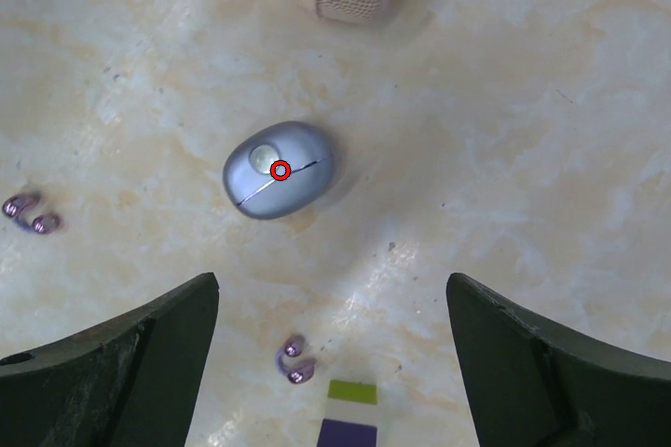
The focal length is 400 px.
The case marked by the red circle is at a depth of 8in.
